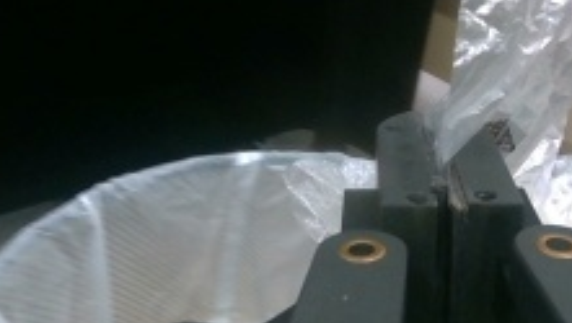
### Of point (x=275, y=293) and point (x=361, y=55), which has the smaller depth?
It looks like point (x=275, y=293) is nearer.

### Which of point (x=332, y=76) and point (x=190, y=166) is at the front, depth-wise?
That's point (x=190, y=166).

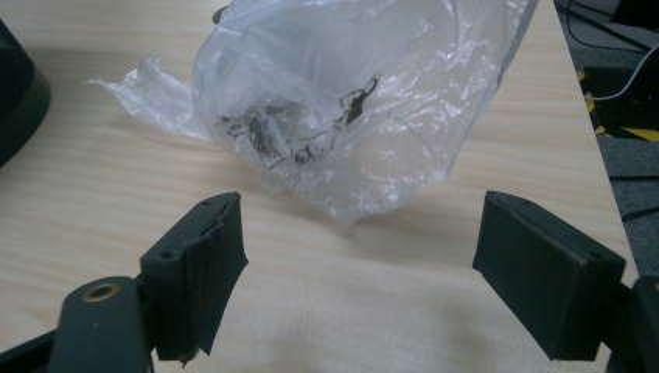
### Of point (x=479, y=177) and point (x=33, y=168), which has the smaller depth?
It looks like point (x=479, y=177) is nearer.

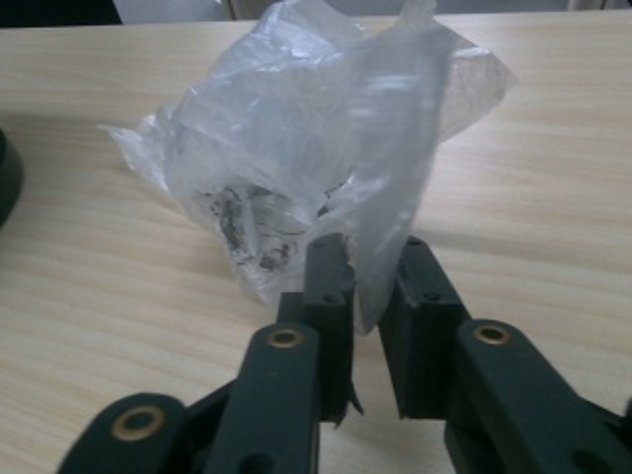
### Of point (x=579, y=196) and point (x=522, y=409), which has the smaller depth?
It looks like point (x=522, y=409) is nearer.

